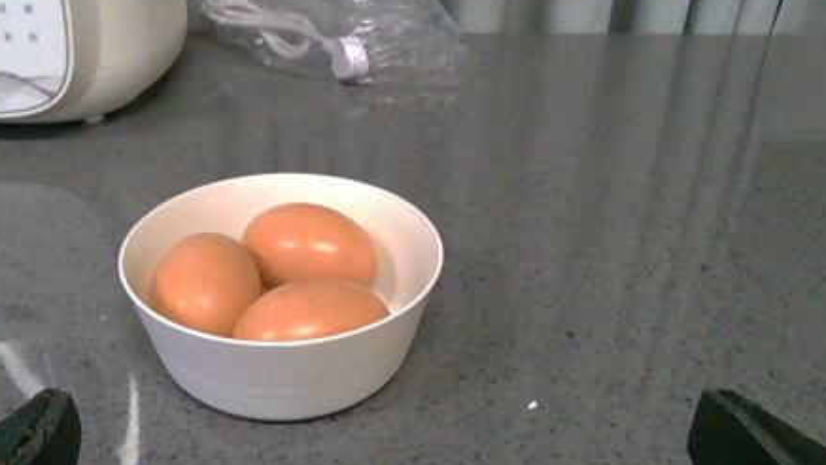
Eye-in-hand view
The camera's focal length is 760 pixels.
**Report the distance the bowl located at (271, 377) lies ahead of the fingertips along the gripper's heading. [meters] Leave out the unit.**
0.11

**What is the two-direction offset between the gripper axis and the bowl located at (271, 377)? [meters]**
left 0.02; down 0.09

